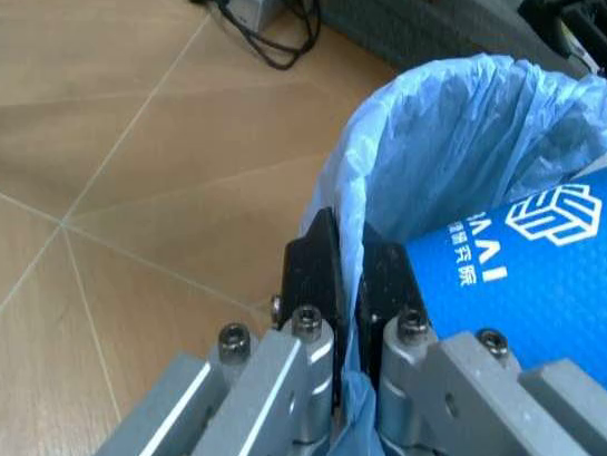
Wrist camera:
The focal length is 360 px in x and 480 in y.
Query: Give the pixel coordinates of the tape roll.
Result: not in frame
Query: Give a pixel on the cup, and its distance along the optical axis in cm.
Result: column 578, row 264, 11.1cm
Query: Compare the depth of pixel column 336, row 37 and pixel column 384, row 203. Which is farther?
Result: pixel column 336, row 37
